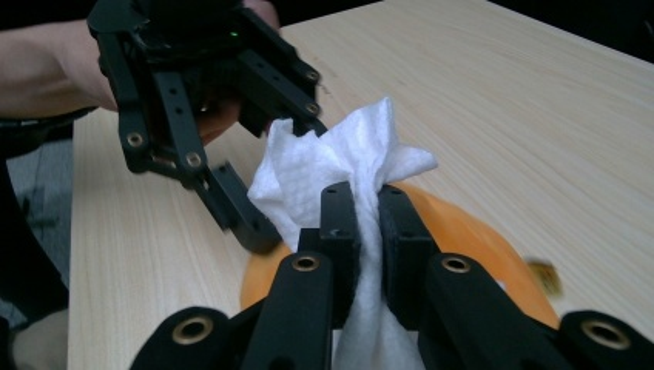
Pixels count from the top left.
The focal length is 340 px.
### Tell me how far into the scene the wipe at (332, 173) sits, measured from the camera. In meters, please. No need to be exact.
0.10 meters

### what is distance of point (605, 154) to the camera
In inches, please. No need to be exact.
11 inches

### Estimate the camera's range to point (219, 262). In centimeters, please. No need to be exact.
24 centimeters

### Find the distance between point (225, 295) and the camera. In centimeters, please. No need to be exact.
22 centimeters

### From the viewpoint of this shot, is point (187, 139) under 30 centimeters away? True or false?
true

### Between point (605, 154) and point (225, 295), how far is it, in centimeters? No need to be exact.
33 centimeters

